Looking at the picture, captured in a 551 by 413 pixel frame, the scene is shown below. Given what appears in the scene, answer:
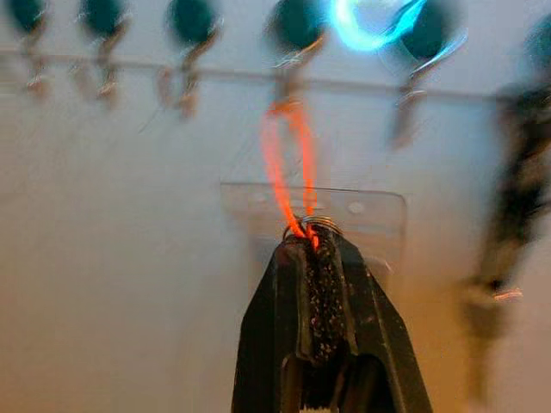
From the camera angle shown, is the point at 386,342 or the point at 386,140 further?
the point at 386,140

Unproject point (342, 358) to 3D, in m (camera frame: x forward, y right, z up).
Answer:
(0.066, 0.012, -0.029)

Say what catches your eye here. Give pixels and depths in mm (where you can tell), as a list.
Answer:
- key ring [318, 226]
- hook [288, 82]: 154 mm

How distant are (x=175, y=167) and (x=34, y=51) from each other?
0.106 meters

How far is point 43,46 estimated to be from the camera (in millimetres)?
196

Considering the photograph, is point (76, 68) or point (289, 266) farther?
point (76, 68)

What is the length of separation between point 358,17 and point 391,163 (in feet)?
0.198

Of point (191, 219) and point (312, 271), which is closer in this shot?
point (312, 271)

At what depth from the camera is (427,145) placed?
0.143 metres

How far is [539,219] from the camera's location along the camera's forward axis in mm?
135

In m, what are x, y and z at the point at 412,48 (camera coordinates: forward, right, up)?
(0.135, 0.053, 0.060)

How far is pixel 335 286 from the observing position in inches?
3.00

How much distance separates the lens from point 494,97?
0.429 ft

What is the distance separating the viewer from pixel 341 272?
3.17 inches

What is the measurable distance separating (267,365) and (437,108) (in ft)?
0.395

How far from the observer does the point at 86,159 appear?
211mm

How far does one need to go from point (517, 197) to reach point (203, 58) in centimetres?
14.9

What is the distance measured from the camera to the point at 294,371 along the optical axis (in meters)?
0.064
